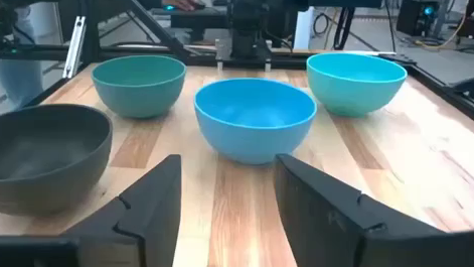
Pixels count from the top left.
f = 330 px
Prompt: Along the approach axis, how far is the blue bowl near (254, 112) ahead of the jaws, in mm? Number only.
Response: 352

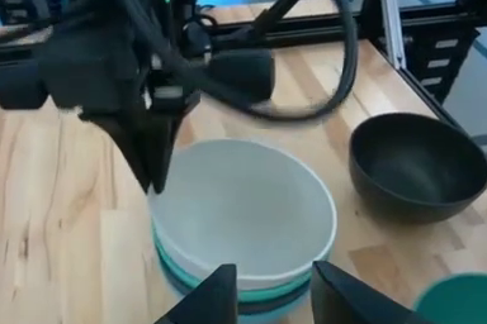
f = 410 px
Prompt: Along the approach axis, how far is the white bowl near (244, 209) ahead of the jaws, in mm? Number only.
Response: 248

